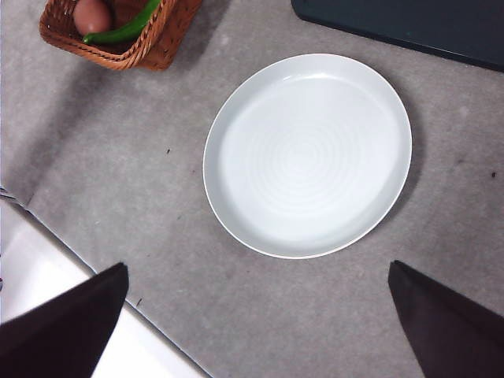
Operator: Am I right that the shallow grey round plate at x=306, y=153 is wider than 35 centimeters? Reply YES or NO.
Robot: NO
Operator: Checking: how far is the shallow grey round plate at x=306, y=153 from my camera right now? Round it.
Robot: Estimated at 0.32 meters.
